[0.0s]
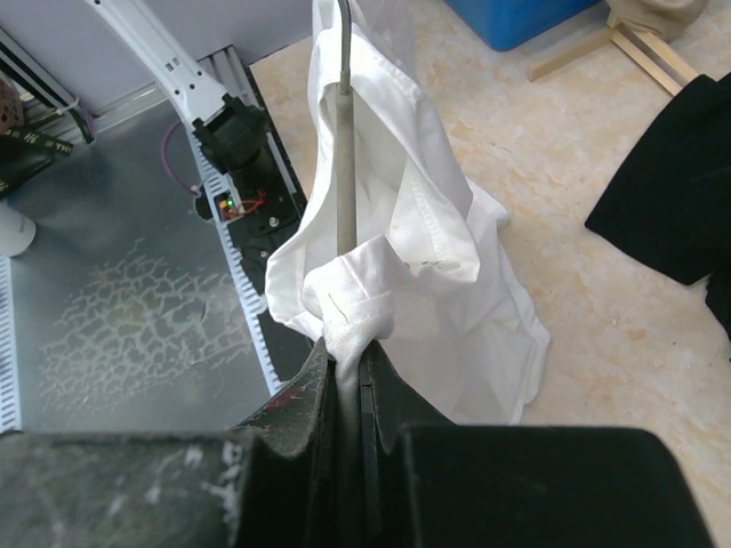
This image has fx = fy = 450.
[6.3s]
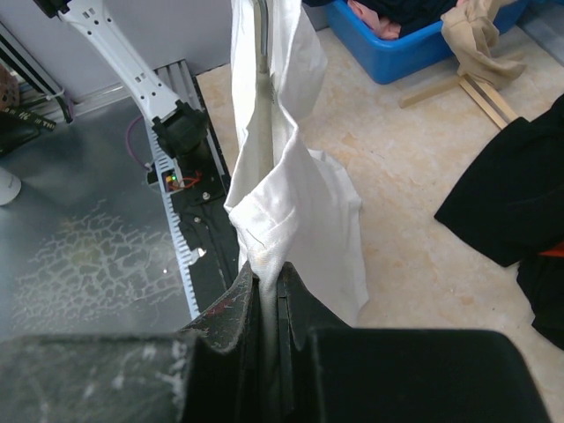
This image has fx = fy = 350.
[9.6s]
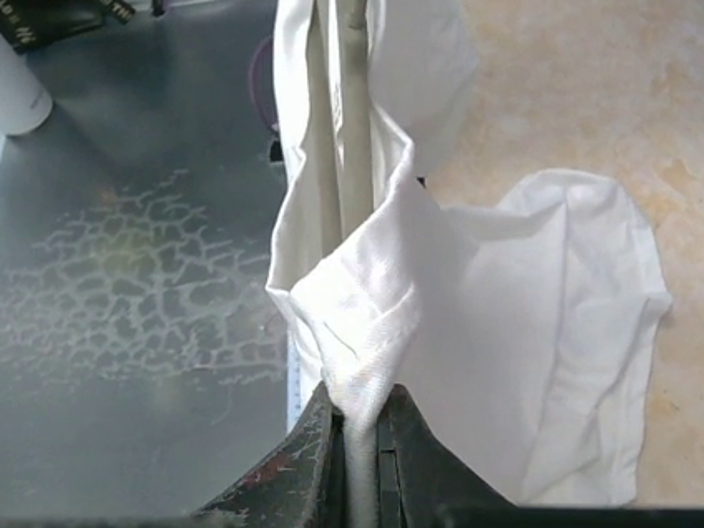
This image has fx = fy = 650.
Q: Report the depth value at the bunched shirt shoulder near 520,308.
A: 0.579 meters
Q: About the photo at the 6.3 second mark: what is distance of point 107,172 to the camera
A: 0.719 meters
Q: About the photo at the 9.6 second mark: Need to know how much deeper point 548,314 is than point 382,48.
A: 0.394 meters
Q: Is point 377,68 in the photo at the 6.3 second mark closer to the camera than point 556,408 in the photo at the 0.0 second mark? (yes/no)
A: No
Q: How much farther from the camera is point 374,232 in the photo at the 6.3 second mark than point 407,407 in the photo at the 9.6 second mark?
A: 0.477 meters
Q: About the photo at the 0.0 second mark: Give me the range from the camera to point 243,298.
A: 0.606 meters
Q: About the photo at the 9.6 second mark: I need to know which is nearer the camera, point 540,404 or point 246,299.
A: Point 540,404
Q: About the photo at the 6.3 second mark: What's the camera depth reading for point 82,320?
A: 0.584 meters
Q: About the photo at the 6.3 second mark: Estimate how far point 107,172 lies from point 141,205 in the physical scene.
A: 0.126 meters
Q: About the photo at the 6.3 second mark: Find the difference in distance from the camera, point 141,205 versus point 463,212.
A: 0.100 meters
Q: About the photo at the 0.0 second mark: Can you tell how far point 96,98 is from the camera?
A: 0.789 meters
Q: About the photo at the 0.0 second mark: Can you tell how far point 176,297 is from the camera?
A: 0.627 meters
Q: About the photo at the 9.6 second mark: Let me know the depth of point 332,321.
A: 0.125 meters
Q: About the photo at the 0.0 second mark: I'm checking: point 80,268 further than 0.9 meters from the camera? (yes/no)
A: No
